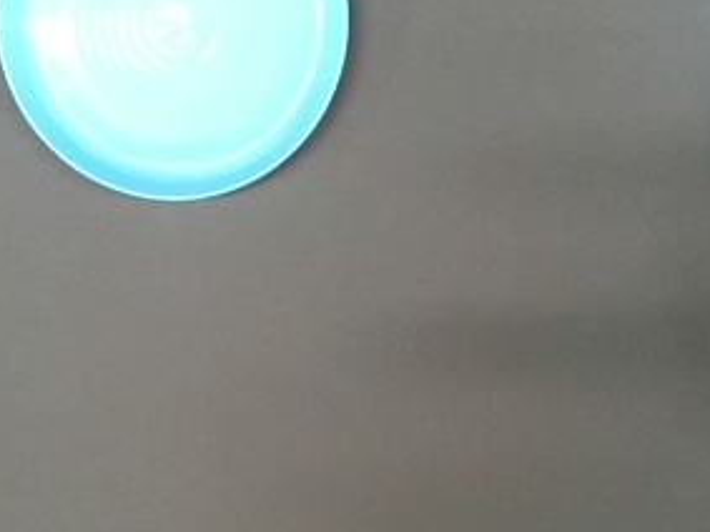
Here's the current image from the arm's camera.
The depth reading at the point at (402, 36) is 52.4 centimetres.
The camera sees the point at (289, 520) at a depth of 57.3 centimetres.
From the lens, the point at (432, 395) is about 56.0 centimetres away.
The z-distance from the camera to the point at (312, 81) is 51.6 centimetres.
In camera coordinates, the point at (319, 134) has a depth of 53.3 centimetres.
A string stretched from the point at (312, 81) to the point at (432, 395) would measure 19.0 centimetres.
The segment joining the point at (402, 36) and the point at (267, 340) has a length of 18.4 centimetres.
